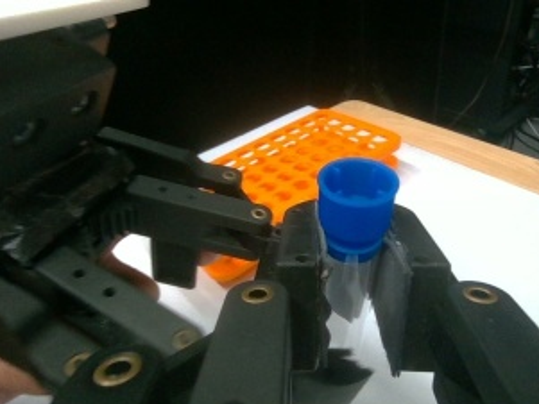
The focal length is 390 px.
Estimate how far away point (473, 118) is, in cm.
152.2
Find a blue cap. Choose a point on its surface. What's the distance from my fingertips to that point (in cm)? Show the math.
Where the fingertips would meet: at (338, 236), depth ≈ 11.2 cm
Blue cap: at (359, 183), depth ≈ 8.5 cm
Ahead = object depth - fingertip depth = 8.5 - 11.2 = -2.7 cm
Right of the fingertips ≈ 0.3 cm
Down from the fingertips ≈ -1.3 cm
Distance = √(ahead² + right² + down²) = √((-2.7)² + 0.3² + (-1.3)²) = 3.0 cm
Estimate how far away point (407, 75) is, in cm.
149.9
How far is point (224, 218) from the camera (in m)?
0.139
